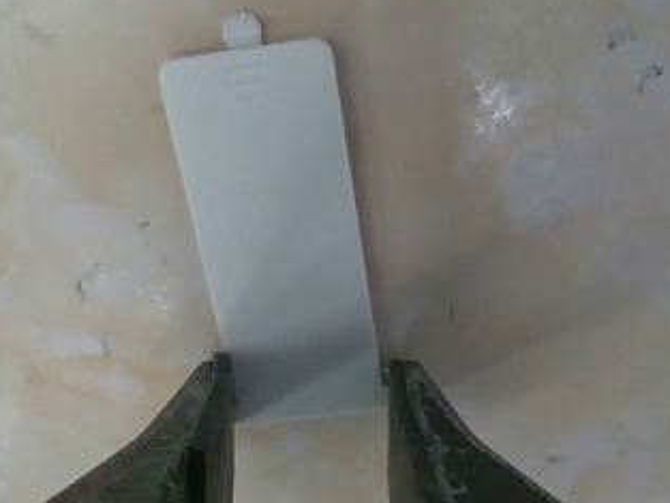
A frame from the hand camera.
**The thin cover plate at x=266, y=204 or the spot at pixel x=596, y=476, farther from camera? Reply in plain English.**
I'd go with the spot at pixel x=596, y=476.

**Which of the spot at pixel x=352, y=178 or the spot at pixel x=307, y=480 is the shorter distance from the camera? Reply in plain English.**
I'd say the spot at pixel x=352, y=178.

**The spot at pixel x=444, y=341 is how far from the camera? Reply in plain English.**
The depth is 0.148 m.

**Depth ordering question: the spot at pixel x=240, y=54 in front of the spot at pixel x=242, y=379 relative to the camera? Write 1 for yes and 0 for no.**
1

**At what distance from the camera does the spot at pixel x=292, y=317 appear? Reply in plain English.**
Around 0.144 m.

